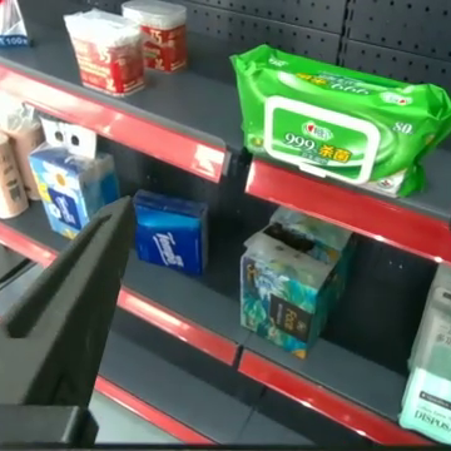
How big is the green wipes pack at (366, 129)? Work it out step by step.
Real span ≈ 19.3 cm
Edges: (240, 100), (436, 145)
Apparent span = √((436 - 240)² + (145 - 100)²) = 201 px
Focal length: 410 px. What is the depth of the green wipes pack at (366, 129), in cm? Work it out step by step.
Depth = focal length × real span / apparent span = 410 × 19.3 / 201 = 39.4 cm
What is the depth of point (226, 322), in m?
0.777
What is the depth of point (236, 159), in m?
0.467
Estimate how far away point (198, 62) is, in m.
0.648
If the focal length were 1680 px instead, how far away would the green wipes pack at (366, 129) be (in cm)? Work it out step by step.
Depth = focal length × real span / apparent span = 1680 × 19.3 / 201 = 161.3 cm
